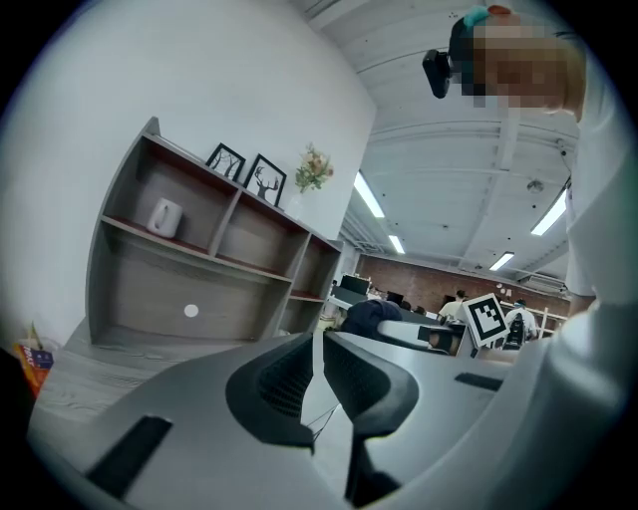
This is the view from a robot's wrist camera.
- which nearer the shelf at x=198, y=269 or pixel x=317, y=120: shelf at x=198, y=269
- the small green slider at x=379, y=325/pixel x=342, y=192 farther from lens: not in view
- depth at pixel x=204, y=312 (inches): 18.3
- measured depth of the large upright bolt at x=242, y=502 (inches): not in frame
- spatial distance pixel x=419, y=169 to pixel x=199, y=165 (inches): 101.2
